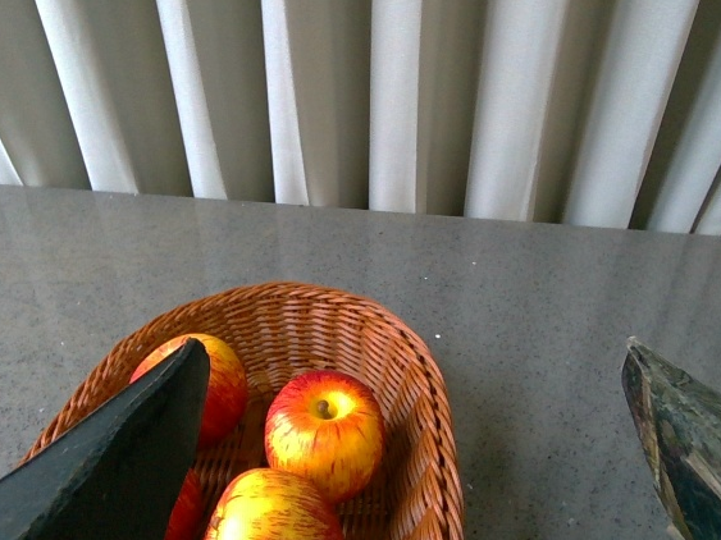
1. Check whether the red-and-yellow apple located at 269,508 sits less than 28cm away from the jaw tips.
yep
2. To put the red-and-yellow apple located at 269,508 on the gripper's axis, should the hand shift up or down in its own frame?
down
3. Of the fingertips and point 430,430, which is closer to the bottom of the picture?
point 430,430
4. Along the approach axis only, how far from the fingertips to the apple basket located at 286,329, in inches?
9.9
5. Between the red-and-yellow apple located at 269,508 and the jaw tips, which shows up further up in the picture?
the jaw tips
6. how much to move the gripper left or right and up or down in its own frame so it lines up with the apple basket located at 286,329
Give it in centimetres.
left by 7.2 / down by 19.5
